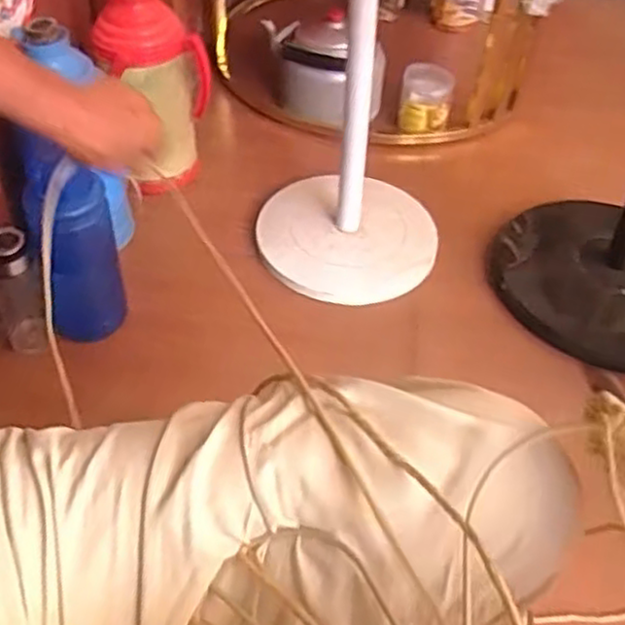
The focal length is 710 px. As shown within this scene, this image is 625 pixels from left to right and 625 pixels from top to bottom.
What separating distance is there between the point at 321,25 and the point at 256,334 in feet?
2.14

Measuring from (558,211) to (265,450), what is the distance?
97.5 centimetres

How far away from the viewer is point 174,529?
39.6 cm

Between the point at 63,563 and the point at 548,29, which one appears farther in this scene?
the point at 548,29

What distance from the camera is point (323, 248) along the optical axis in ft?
3.73

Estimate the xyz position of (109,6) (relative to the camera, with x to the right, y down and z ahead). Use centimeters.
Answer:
(-31.2, -47.0, 102.6)

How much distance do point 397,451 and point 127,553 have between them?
0.507 ft

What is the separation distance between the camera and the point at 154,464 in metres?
0.42

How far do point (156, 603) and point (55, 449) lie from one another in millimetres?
106

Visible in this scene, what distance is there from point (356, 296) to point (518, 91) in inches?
28.55

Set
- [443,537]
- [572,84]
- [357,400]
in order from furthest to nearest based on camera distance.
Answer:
[572,84] > [357,400] > [443,537]

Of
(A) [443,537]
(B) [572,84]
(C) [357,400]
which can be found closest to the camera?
(A) [443,537]

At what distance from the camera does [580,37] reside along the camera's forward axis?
1.65m

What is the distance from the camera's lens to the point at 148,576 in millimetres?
395

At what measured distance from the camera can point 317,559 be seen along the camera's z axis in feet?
1.30

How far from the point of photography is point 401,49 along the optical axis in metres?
1.72

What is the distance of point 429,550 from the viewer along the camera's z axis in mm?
395

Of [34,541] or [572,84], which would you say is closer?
[34,541]

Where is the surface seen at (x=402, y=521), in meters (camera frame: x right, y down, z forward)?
(0.048, 0.108, 0.396)

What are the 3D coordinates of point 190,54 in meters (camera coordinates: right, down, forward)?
(-0.196, -0.413, 1.081)

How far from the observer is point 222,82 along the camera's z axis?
4.901 ft

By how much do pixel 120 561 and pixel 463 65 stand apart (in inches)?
60.37
